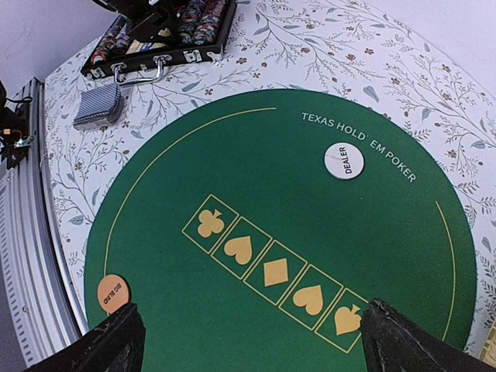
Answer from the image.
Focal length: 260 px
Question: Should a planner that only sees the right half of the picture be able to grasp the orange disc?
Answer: no

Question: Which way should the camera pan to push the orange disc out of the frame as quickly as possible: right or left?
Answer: right

